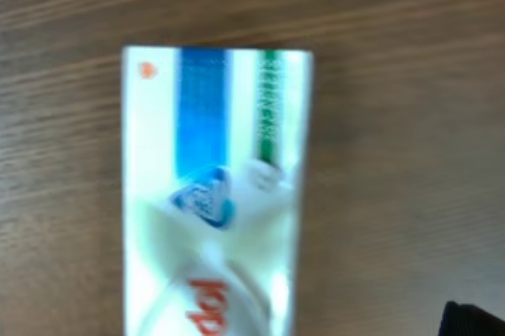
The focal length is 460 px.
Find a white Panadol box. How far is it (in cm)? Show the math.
Pixel: (216, 100)
Edge pixels: (124, 229), (298, 229)
Size in the image = 298 - 124 = 174 px
True size ~ 5.0 cm
Depth = focal length * true size / size in the image = 460 * 5.0 / 174 = 13.2 cm
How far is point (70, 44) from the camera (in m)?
0.151
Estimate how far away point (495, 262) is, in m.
0.158
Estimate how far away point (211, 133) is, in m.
0.129
